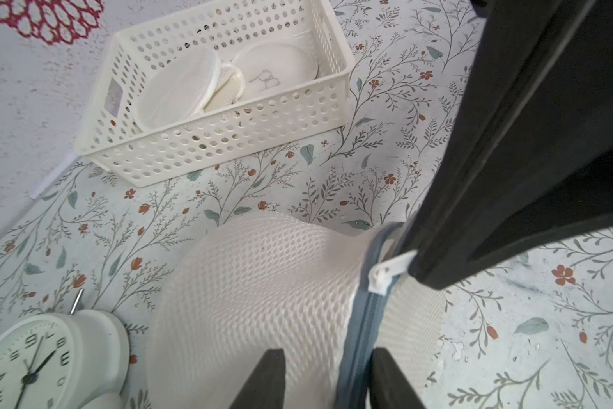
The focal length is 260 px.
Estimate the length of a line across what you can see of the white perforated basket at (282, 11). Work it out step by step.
True size ≈ 33.9 cm
Edges: (82, 123), (346, 41)
Apparent size = sqrt((346 - 82)^2 + (123 - 41)^2) = 276 px
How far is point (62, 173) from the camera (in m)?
0.398
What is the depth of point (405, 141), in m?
0.337
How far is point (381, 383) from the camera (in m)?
0.078
